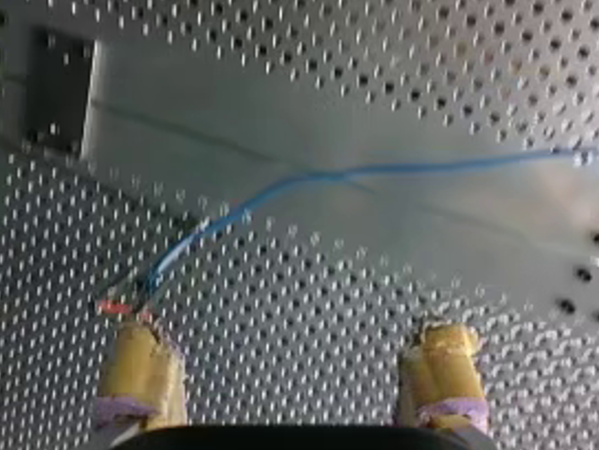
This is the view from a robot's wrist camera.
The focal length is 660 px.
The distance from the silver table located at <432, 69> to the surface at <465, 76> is 2.4 centimeters.
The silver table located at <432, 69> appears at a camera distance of 49.0 centimeters.
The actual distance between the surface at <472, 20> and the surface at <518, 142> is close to 9.3 centimeters.
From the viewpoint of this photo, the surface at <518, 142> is 49.6 centimeters away.
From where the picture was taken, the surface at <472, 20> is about 47.7 centimeters away.
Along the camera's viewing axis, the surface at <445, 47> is 48.3 centimeters out.
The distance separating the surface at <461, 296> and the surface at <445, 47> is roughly 19.6 centimeters.
